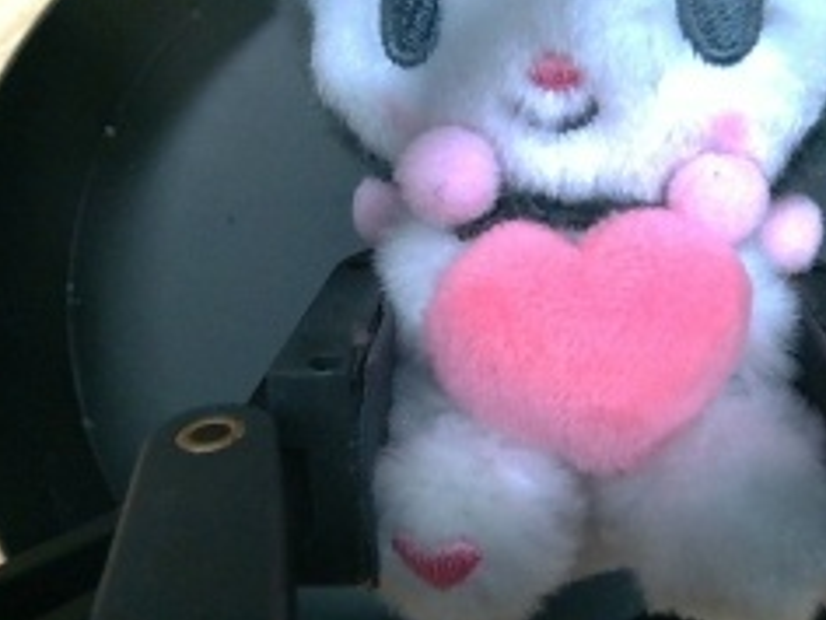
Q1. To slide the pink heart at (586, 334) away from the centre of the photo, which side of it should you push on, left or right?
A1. left

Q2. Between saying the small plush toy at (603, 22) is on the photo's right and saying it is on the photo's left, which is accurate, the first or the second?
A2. the first

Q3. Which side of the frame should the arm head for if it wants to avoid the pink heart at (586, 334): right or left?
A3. left

